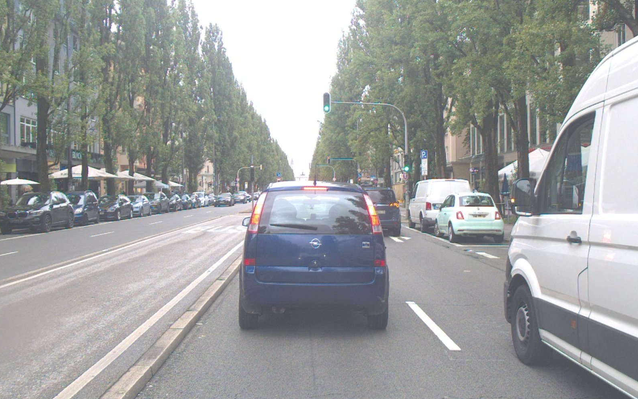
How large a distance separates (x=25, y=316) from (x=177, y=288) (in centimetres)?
249

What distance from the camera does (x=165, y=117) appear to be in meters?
69.6

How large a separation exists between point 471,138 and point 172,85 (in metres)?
31.8

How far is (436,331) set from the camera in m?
7.19

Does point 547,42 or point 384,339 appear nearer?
point 384,339

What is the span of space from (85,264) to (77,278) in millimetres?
2150

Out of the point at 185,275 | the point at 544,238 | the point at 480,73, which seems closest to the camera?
the point at 544,238

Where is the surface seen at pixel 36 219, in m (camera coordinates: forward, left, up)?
(26.53, 11.55, -0.78)

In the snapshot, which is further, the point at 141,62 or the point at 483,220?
the point at 141,62

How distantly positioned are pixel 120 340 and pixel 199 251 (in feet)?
30.6

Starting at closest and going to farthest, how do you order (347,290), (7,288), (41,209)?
(347,290) → (7,288) → (41,209)

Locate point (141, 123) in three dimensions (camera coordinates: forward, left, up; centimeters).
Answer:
(6265, 1720, 704)

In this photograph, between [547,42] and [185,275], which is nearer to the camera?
[185,275]

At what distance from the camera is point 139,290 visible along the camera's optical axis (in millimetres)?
9386

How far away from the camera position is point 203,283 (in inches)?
398

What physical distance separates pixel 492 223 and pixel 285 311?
13.8m

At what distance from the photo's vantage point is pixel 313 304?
6757 mm

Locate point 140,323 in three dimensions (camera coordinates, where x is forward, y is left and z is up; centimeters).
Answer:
(698, 191, -127)

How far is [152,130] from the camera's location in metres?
62.0

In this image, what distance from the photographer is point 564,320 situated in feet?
16.7

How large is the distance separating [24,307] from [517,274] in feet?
19.3

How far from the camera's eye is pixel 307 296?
6.78 metres

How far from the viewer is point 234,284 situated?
1082 cm
